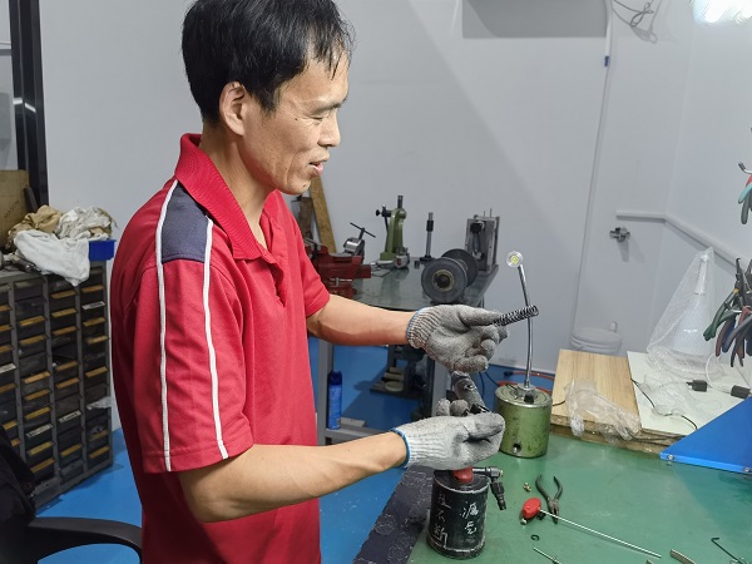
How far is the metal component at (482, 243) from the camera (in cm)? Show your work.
Edge pixels: (484, 214), (479, 271)
Actual size ≈ 32.1 cm
Size in pixels = √((484 - 479)² + (271 - 214)²) = 57 px
Focal length ≈ 590 px
Distance from the camera = focal length · actual size / size in pixels = 590 · 32.1 / 57 = 332.3 cm
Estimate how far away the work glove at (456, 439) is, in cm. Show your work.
Edge pixels: (393, 429), (501, 441)
Actual size ≈ 16.8 cm
Size in pixels = √((501 - 393)² + (441 - 429)²) = 109 px
Distance from the camera = focal length · actual size / size in pixels = 590 · 16.8 / 109 = 90.9 cm
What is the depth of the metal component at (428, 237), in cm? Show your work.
Edge pixels: (433, 212), (425, 262)
Actual size ≈ 29.9 cm
Size in pixels = √((433 - 425)² + (262 - 212)²) = 51 px
Distance from the camera = focal length · actual size / size in pixels = 590 · 29.9 / 51 = 345.9 cm
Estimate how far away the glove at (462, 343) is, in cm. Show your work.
Edge pixels: (405, 337), (506, 337)
Actual size ≈ 17.9 cm
Size in pixels = 506 - 405 = 101 px
Distance from the camera = focal length · actual size / size in pixels = 590 · 17.9 / 101 = 104.6 cm
